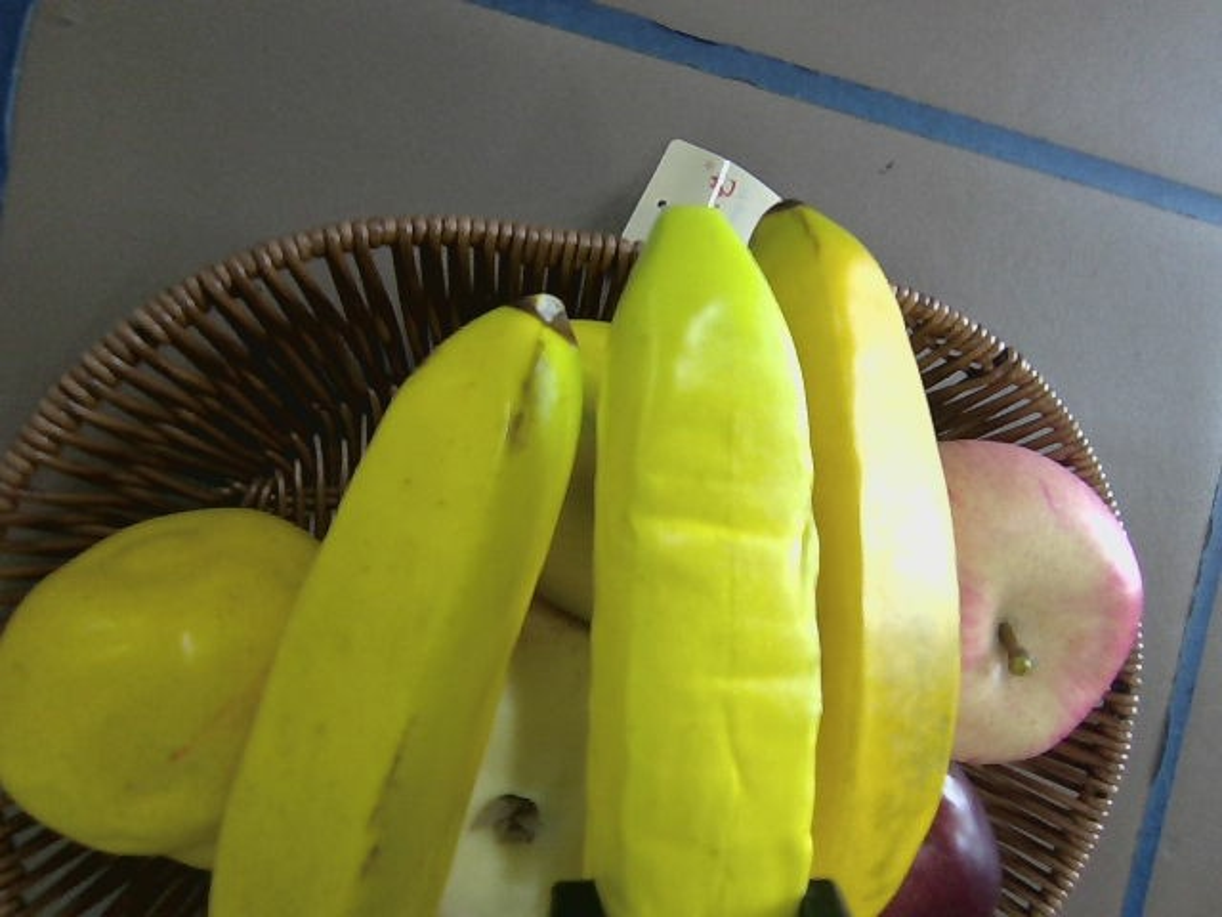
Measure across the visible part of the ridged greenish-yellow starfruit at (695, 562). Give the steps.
Physical size ~ 3.2 cm
Edges: (594, 560), (817, 566)
Apparent size = sqrt((817 - 594)**2 + (566 - 560)**2) = 223 px
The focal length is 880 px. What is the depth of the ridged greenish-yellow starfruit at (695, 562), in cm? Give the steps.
Distance = focal length * physical size / apparent size = 880 * 3.2 / 223 = 12.6 cm
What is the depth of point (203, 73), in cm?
23.0
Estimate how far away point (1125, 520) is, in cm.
30.9
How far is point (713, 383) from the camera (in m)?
0.126
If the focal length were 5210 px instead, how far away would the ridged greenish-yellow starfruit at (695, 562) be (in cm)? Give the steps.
Distance = focal length * physical size / apparent size = 5210 * 3.2 / 223 = 74.8 cm
